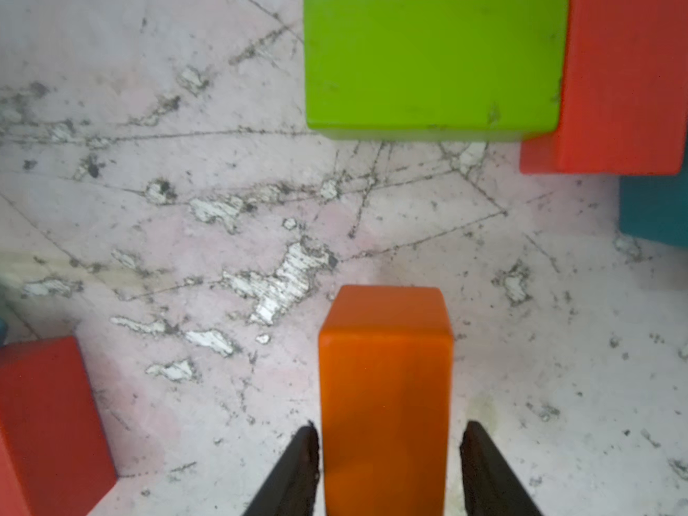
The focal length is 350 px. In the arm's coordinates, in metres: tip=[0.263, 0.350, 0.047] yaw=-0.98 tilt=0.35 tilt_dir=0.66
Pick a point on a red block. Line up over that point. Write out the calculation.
Red block: pixel (4, 419)
Spot straight below the gripper: (387, 447)
Offset right in the picture ≈ -0.116 m
Offset up in the picture ≈ -0.001 m
Picture right, in the arm's axes = (cos(yaw), sin(yaw)) = (cos(-0.98), sin(-0.98)) = (0.557, -0.830)
Picture up, in the arm's axes = (-sin(yaw), cos(yaw)) = (0.830, 0.557)
Move = offset right × picture right + offset up × picture up = -0.116 × (0.557, -0.830) + (-0.001) × (0.830, 0.557) = (-0.065, 0.096) m
Target = tip + move = (0.263, 0.350) + (-0.065, 0.096) = (0.198, 0.446) m
Distance to move = √((-0.065)² + 0.096²) = 0.116 m
Lined up before moving (within 0.02 m)? 0.116 ≥ 0.02, so no
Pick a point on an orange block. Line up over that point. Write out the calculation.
Orange block: pixel (387, 330)
Spot straight below the gripper: (387, 447)
Offset right in the picture ≈ 0.000 m
Offset up in the picture ≈ 0.035 m
Picture right, in the arm's axes = (cos(yaw), sin(yaw)) = (cos(-0.98), sin(-0.98)) = (0.557, -0.830)
Picture up, in the arm's axes = (-sin(yaw), cos(yaw)) = (0.830, 0.557)
Move = offset right × picture right + offset up × picture up = 0.000 × (0.557, -0.830) + 0.035 × (0.830, 0.557) = (0.029, 0.019) m
Target = tip + move = (0.263, 0.350) + (0.029, 0.019) = (0.292, 0.369) m
Distance to move = √(0.029² + 0.019²) = 0.035 m
Lined up before moving (within 0.02 m)? 0.035 ≥ 0.02, so no
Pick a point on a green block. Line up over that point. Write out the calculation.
Green block: pixel (429, 62)
Spot straight below the gripper: (387, 447)
Offset right in the picture ≈ 0.009 m
Offset up in the picture ≈ 0.092 m
Picture right, in the arm's axes = (cos(yaw), sin(yaw)) = (cos(-0.98), sin(-0.98)) = (0.557, -0.830)
Picture up, in the arm's axes = (-sin(yaw), cos(yaw)) = (0.830, 0.557)
Move = offset right × picture right + offset up × picture up = 0.009 × (0.557, -0.830) + 0.092 × (0.830, 0.557) = (0.081, 0.044) m
Target = tip + move = (0.263, 0.350) + (0.081, 0.044) = (0.344, 0.394) m
Distance to move = √(0.081² + 0.044²) = 0.092 m
Lined up before moving (within 0.02 m)? 0.092 ≥ 0.02, so no
